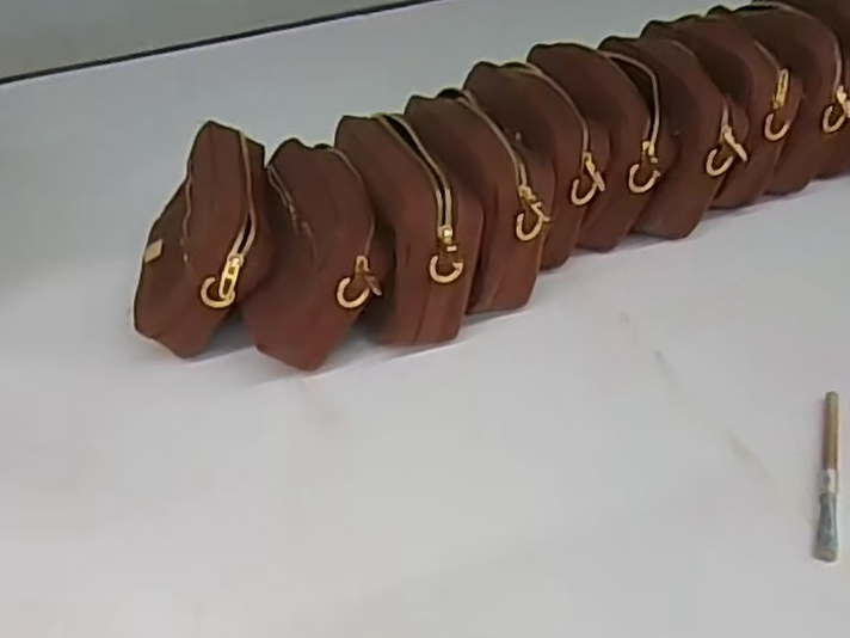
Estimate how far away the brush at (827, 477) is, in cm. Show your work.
Edges: (826, 392), (825, 562)
True span across the view ≈ 9.7 cm
Span in the image = √((826 − 825)² + (562 − 392)²) = 170 px
Focal length ≈ 850 px
Depth = focal length × true span / span in the image = 850 × 9.7 / 170 = 48.5 cm
